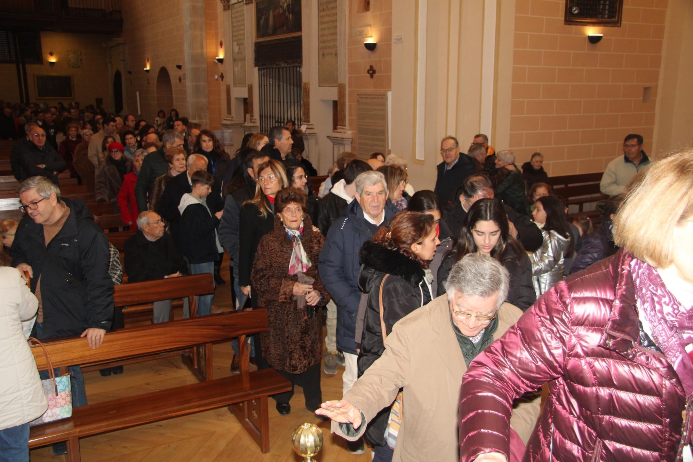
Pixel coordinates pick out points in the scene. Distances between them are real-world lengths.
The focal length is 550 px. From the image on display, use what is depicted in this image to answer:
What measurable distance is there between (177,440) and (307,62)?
30.8 feet

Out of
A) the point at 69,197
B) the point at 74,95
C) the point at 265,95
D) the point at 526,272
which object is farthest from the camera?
the point at 74,95

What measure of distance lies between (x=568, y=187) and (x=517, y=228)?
505cm

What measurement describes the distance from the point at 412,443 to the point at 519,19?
7.14m

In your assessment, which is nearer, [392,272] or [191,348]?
[392,272]

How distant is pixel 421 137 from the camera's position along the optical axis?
876cm

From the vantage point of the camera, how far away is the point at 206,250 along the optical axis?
5.18m

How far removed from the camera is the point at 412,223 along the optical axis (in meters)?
2.73

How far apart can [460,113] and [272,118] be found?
22.1 feet

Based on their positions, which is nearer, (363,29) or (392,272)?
(392,272)

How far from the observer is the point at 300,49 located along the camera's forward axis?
1208 cm

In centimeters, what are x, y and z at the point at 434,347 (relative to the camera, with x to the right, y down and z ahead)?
(34, 45, 212)

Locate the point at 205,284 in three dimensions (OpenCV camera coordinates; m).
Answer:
(-1.16, 0.44, 4.57)

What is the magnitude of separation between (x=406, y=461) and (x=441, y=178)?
4.71 meters

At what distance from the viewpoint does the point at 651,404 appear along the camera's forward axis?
119 centimetres

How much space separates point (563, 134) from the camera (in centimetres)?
872

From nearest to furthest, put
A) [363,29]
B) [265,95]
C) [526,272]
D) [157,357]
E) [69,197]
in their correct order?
[526,272] < [157,357] < [69,197] < [363,29] < [265,95]

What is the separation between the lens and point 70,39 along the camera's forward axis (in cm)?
2519

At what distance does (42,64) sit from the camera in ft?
81.1

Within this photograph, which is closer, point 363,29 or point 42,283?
point 42,283

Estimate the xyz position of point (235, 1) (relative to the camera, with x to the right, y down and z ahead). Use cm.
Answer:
(-300, -620, 1495)

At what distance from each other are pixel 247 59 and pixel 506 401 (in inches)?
577

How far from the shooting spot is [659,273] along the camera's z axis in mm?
1229
